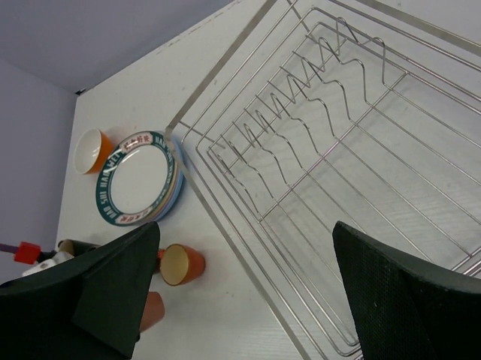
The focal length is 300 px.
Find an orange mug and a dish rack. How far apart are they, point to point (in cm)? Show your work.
Orange mug: pixel (183, 264), depth ≈ 45.2 cm
Dish rack: pixel (331, 127), depth ≈ 42.0 cm
Difference across the image ≈ 29.9 cm
Depth difference = 45.2 - 42.0 = 3.2 cm
Distance = √(difference across the image² + depth difference²) = √(29.9² + 3.2²) = 30.1 cm
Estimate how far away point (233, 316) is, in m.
0.444
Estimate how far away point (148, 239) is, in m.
0.130
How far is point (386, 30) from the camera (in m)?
0.407
